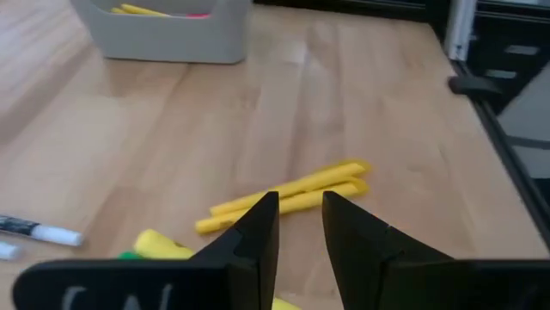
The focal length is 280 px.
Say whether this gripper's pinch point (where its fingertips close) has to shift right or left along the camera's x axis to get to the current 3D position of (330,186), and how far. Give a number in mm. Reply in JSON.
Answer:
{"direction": "right", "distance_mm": 33}

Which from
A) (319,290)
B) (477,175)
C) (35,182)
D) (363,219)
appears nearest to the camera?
(363,219)

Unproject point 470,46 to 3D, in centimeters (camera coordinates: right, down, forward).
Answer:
(29.2, -16.8, 41.6)

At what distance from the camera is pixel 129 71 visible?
12.63 inches

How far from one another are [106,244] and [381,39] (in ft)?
1.412

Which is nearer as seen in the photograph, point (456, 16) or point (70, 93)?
point (70, 93)

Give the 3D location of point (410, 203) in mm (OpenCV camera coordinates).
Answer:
(111, 38, 231)

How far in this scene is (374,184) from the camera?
9.46 inches

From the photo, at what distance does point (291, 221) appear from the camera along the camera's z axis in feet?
0.697

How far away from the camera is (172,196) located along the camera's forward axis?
22.0 cm

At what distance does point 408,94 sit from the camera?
13.02 inches

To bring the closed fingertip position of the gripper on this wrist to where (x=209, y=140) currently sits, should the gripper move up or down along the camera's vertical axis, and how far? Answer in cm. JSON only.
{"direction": "up", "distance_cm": 3.5}

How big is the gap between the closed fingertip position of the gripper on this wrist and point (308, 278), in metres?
0.099

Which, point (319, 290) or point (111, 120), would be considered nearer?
point (319, 290)

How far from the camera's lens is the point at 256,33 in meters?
0.401

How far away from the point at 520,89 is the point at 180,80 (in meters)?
0.604

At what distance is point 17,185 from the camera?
217mm

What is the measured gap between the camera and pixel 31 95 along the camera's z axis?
28.5cm

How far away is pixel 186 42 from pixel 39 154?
0.585 ft

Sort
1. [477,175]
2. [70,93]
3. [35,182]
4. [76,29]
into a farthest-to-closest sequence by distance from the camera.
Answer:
[76,29] → [70,93] → [477,175] → [35,182]

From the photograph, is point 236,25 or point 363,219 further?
point 236,25

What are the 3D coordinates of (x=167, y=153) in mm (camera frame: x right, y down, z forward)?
(-98, -4, 247)

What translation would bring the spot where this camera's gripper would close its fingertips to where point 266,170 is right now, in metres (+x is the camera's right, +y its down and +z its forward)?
(-0.019, -0.008, 0.132)

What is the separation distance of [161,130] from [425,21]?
456 mm

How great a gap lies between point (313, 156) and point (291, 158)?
0.021m

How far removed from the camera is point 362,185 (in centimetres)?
22.6

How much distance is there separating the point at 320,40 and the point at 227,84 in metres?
0.169
